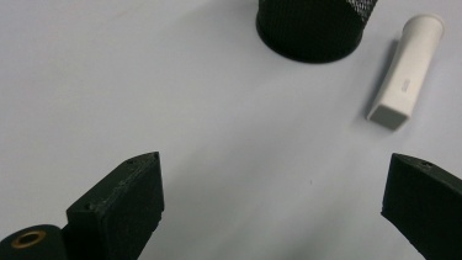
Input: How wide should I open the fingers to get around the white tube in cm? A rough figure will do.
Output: 2
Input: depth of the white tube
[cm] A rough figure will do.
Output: 18
